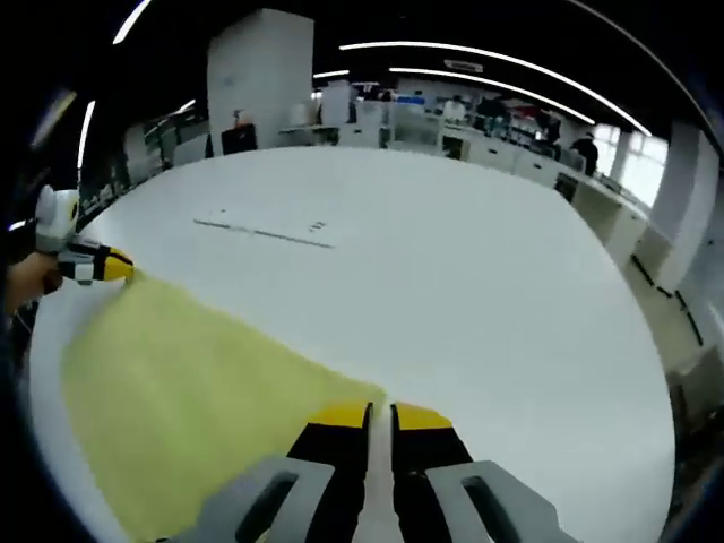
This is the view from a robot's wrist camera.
The point at (413, 243) is how far from the camera? Report lengths in centimetres. Just the number.
Answer:
25.0
What's the as-the-crow-flies distance from the point at (276, 273) to the point at (413, 243)? Report lengths in centimetres. Just the number.
Answer:
14.3
Need depth of the point at (562, 408) from the camera. Report lengths in centimetres. Just the number.
Answer:
11.5
What's the camera's distance to the point at (276, 273)? Report lengths in centimetres. Just the number.
Answer:
21.4
